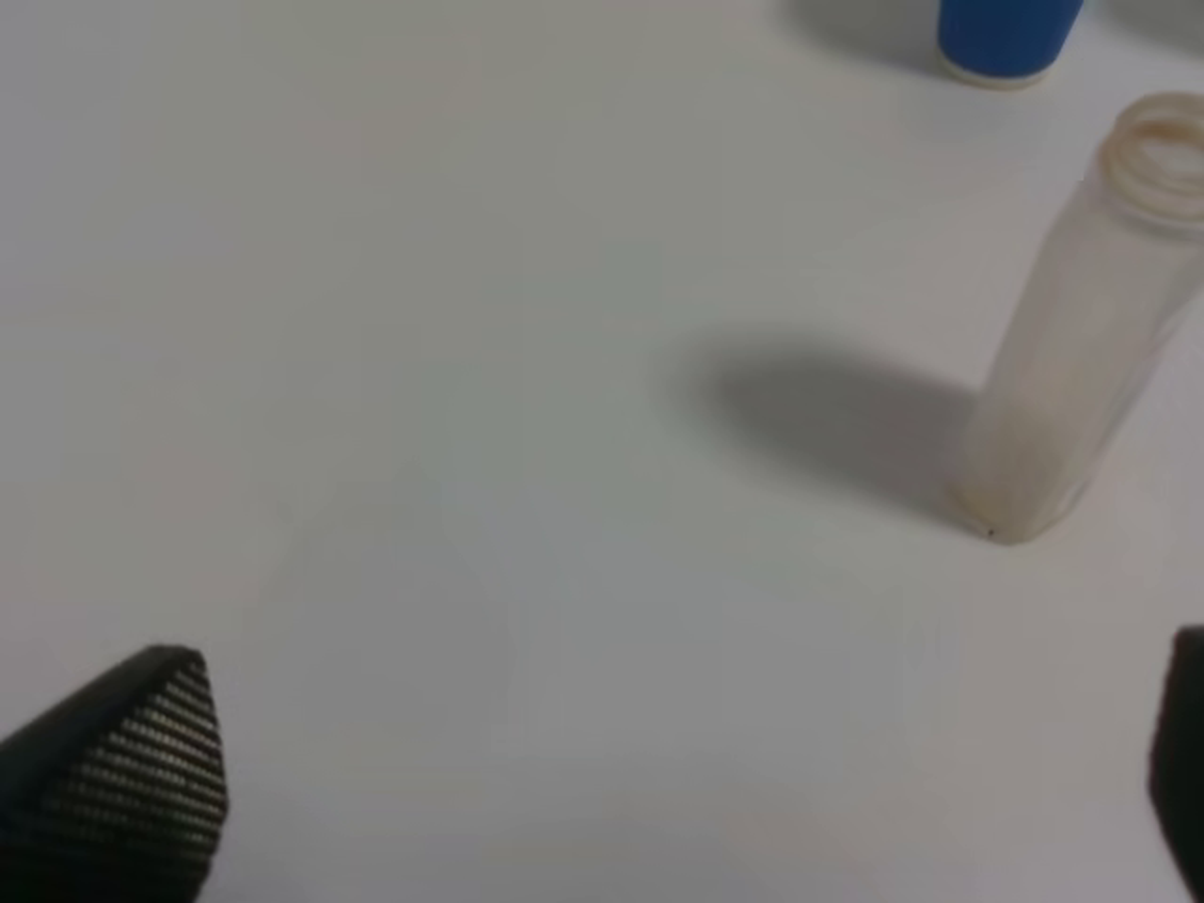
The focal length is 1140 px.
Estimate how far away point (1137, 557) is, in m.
0.38
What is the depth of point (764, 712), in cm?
34.3
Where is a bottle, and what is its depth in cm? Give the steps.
Location: (1082, 360)
Edges: (1030, 277), (1163, 355)
Apparent size = sqrt((1163 - 1030)^2 + (355 - 277)^2) = 154 px
Real size: about 4.1 cm
Distance = focal length * real size / apparent size = 1140 * 4.1 / 154 = 30.4 cm
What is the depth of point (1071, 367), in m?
0.32
